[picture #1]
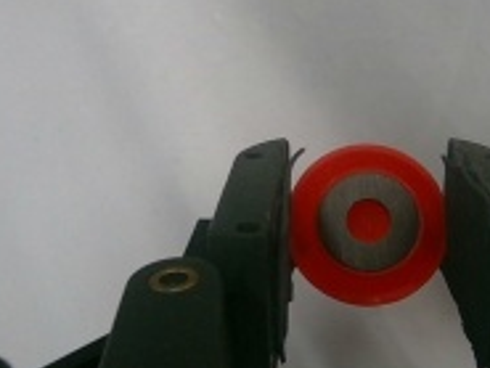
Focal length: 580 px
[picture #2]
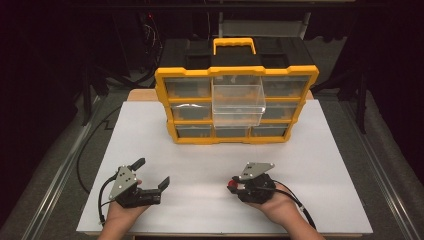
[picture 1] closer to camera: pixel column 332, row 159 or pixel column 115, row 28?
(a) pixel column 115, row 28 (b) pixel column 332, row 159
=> (b) pixel column 332, row 159
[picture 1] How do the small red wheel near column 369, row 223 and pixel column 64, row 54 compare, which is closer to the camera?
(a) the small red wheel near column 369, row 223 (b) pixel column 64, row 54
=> (a) the small red wheel near column 369, row 223
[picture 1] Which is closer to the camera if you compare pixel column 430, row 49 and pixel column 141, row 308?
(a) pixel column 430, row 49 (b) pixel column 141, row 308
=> (b) pixel column 141, row 308
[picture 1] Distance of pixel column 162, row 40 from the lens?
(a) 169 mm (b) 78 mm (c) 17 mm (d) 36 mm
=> (a) 169 mm
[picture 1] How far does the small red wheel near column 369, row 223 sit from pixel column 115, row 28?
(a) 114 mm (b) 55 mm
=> (a) 114 mm
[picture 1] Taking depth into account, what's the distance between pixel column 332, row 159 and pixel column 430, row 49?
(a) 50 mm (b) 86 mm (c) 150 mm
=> (b) 86 mm
